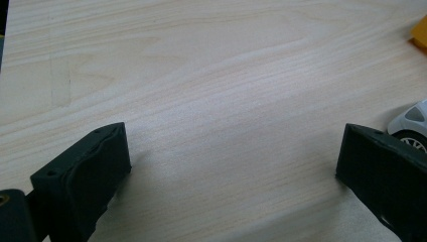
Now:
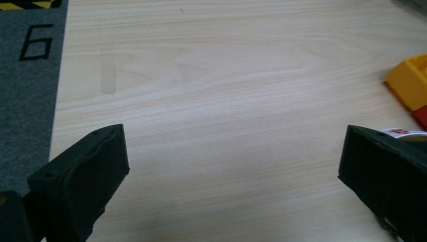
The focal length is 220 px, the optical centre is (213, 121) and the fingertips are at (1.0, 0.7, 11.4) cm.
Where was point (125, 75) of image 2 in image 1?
[82, 79]
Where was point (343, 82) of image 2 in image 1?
[358, 47]
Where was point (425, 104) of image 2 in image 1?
out of view
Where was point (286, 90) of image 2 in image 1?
[288, 68]
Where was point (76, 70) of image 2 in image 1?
[19, 82]
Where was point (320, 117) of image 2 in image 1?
[338, 95]
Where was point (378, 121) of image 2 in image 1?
[413, 90]
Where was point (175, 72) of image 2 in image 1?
[145, 66]
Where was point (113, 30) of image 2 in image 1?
[64, 29]
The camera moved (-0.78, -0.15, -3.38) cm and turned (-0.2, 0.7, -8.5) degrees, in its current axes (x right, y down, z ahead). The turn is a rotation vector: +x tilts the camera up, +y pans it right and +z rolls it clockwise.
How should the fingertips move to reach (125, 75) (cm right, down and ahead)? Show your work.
In image 1: (82, 79)
Lens distortion: small
Without the rotation = (82, 79) rotated by (0.2, -0.7, 8.5) degrees = (86, 59)
Disparity in x = 86 - 125 = -39 px
Pixels from centre = 86 - 213 = -127 px
Depth = (focal length * move right - pixels from centre * move ahead) / disparity = (220 * (-0.78) - (-127) * (-3.38)) / (-39) = (-171.6 - 429.26) / (-39) = -600.86 / (-39) = 15.4 cm
Right of the camera = (x - centre x) * depth / focal length = (125 - 213) * 15.4 / 220 = -6.2 cm
Down from the camera = (y - centre y) * depth / focal length = (75 - 121) * 15.4 / 220 = -3.2 cm
Offset = (right, down, depth) - fingertips = (-6.2, -3.2, 15.4) - (1.0, 0.7, 11.4) = (-7.2, -3.9, 4.0) cm
Would closing now pinch that exact spot? no
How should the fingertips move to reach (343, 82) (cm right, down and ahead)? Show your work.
In image 1: (358, 47)
Lens distortion: small
Without the rotation = (358, 47) rotated by (0.2, -0.7, 8.5) degrees = (364, 69)
Disparity in x = 364 - 343 = 21 px
Pixels from centre = 364 - 213 = 151 px
Depth = (focal length * move right - pixels from centre * move ahead) / disparity = (220 * (-0.78) - 151 * (-3.38)) / 21 = (-171.6 - (-510.38)) / 21 = 338.78 / 21 = 16.1 cm
Right of the camera: about 9.7 cm
Down from the camera: about -2.9 cm
Offset = (right, down, depth) - fingertips = (9.7, -2.9, 16.1) - (1.0, 0.7, 11.4) = (8.7, -3.6, 4.7) cm
Would closing now pinch that exact spot? no
